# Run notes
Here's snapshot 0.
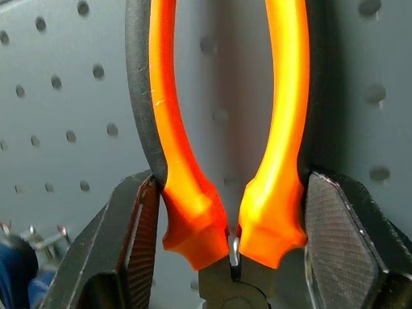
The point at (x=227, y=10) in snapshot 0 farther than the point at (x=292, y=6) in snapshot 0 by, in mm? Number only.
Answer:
30
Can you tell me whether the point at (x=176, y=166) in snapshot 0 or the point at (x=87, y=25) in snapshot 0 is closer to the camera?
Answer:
point at (x=176, y=166) in snapshot 0
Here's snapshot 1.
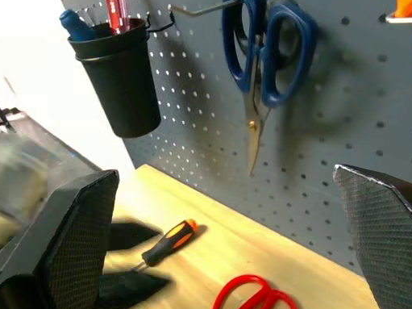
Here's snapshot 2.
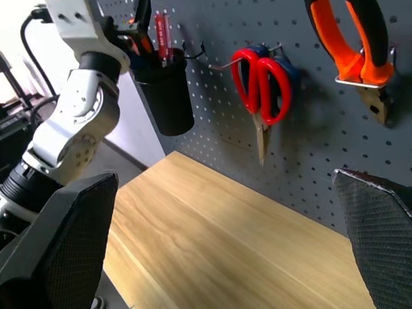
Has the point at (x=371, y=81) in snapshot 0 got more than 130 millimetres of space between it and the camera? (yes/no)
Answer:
No.
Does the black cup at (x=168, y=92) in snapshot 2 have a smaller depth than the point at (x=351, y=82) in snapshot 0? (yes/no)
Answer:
No.
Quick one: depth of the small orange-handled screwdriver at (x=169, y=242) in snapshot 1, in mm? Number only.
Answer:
427
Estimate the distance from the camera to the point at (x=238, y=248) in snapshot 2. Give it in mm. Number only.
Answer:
490
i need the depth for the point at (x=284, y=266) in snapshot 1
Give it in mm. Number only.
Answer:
360
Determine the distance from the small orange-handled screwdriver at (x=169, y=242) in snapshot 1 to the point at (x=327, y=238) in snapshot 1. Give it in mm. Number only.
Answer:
201
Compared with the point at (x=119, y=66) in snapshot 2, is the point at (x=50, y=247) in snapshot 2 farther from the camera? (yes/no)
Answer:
No.
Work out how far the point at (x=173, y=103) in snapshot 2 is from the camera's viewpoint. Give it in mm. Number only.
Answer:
482
